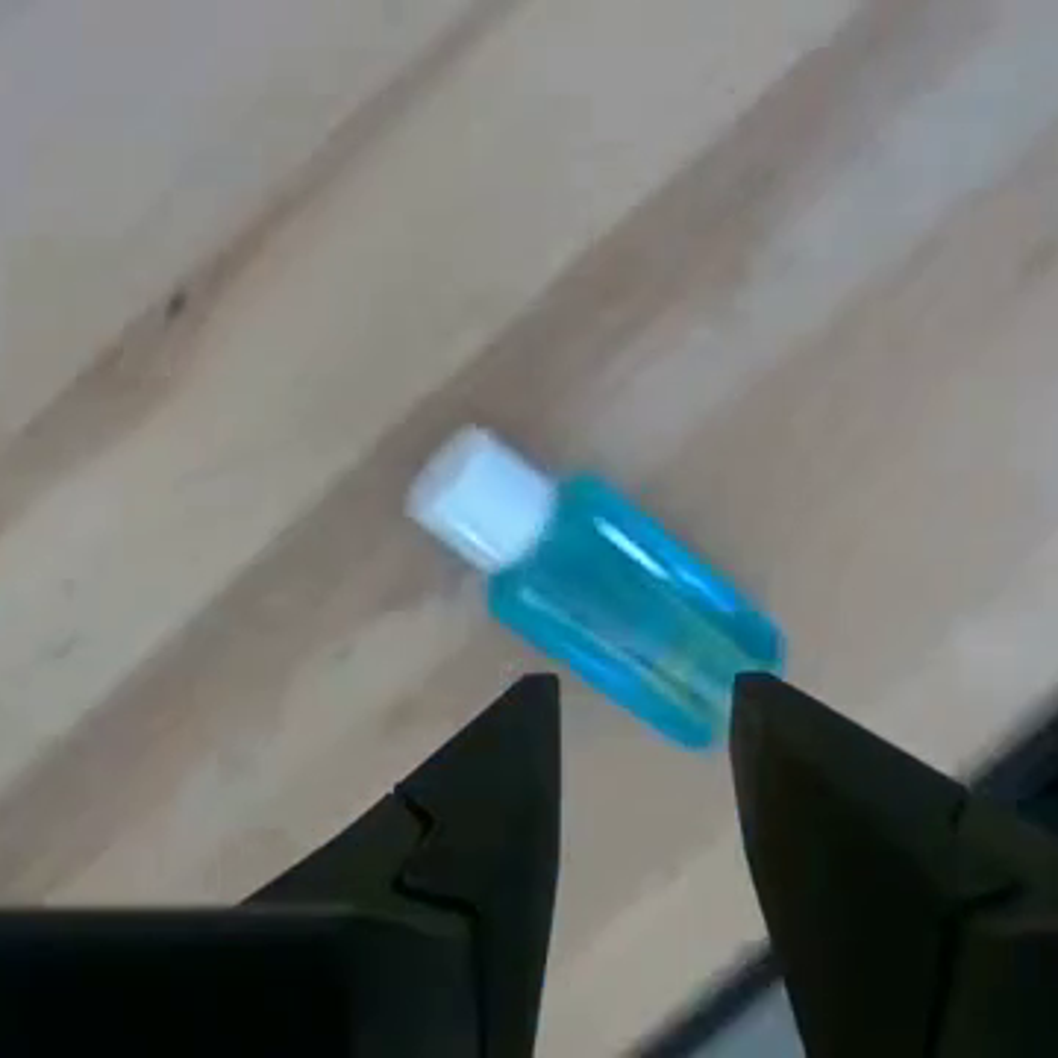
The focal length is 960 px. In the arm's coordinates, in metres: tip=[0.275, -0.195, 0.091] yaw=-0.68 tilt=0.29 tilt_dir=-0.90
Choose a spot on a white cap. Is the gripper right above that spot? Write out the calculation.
White cap: at (477, 501)
Going straight down, the gripper lands at: (480, 462)
Error right in the image: about -0.002 m
Error up in the image: about -0.008 m
Image right, in the arm's axes = (cos(yaw), sin(yaw)) = (cos(-0.68), sin(-0.68)) = (0.778, -0.629)
Image up, in the arm's axes = (-sin(yaw), cos(yaw)) = (0.629, 0.778)
Move = error right * image right + error up * image up = -0.002 * (0.778, -0.629) + (-0.008) * (0.629, 0.778) = (-0.007, -0.005) m
Target = tip + move = (0.275, -0.195) + (-0.007, -0.005) = (0.268, -0.200) m
Length of the move = sqrt((-0.007)^2 + (-0.005)^2) = 0.009 m
Lined up (within 0.02 m)? 0.009 < 0.02, so yes
